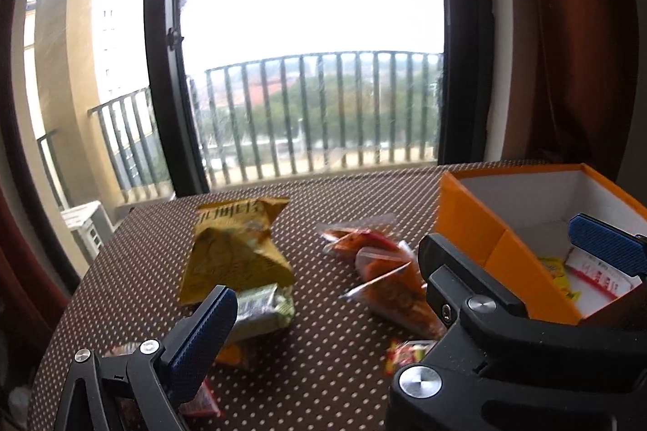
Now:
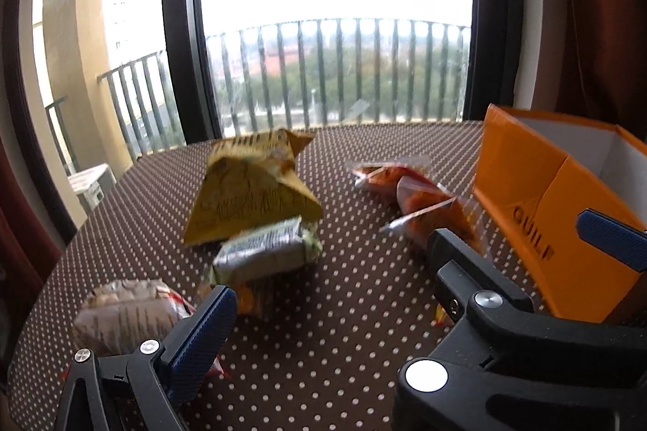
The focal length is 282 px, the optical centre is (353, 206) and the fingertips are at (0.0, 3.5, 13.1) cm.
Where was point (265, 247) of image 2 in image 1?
[246, 316]
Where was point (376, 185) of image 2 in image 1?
[341, 250]
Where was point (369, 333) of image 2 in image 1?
[333, 380]
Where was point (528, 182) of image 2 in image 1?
[476, 246]
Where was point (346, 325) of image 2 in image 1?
[314, 375]
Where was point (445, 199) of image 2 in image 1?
[399, 265]
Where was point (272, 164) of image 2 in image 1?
[250, 237]
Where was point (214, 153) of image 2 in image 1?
[200, 222]
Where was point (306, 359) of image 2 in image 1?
[283, 401]
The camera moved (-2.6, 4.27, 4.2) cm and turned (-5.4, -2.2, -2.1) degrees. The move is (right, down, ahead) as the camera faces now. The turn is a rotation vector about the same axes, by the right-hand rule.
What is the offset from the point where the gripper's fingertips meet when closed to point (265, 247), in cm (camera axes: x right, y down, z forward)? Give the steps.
In image 1: (246, 316)
Lens distortion: too large to triangulate
Estimated depth ≈ 19.1 cm
Right of the camera ≈ -6.2 cm
Down from the camera ≈ 2.9 cm
Offset = (right, down, depth) - fingertips = (-6.2, 2.9, 19.1) - (0.0, 3.5, 13.1) = (-6.2, -0.6, 6.0) cm
Would the fingertips close on that exact spot? no
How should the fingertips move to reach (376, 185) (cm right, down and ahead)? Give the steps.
In image 1: (341, 250)
Lens distortion: small
With the camera's turn undone = (341, 250) rotated by (5.4, 2.2, 2.1) degrees = (351, 223)
Disparity in y = 223 - 185 = 38 px
Pixels from centre = 223 - 206 = 17 px
Depth = (focal length × move down - pixels from centre × move ahead) / disparity = (282 × 4.27 - 17 × 4.2) / 38 = (1204.14 - 71.4) / 38 = 1132.74 / 38 = 29.8 cm
Right of the camera = (x - centre x) × depth / focal length = (376 - 353) × 29.8 / 282 = 2.4 cm
Down from the camera = (y - centre y) × depth / focal length = (185 - 206) × 29.8 / 282 = -2.2 cm
Offset = (right, down, depth) - fingertips = (2.4, -2.2, 29.8) - (0.0, 3.5, 13.1) = (2.4, -5.7, 16.7) cm
Would the fingertips close on that exact spot? no
